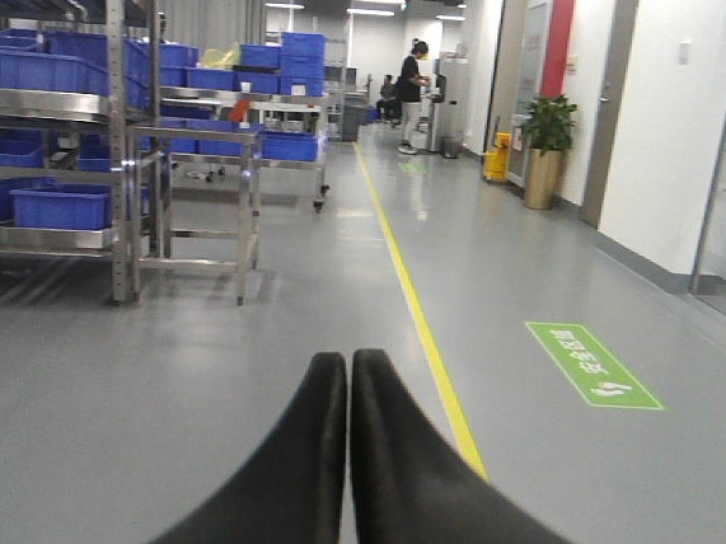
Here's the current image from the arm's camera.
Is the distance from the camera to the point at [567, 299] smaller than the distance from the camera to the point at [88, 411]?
no

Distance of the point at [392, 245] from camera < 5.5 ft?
no

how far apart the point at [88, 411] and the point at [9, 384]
1.1 ft

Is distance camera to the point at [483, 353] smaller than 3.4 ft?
no

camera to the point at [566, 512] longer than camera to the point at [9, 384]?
no

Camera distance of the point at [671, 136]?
11.6 ft

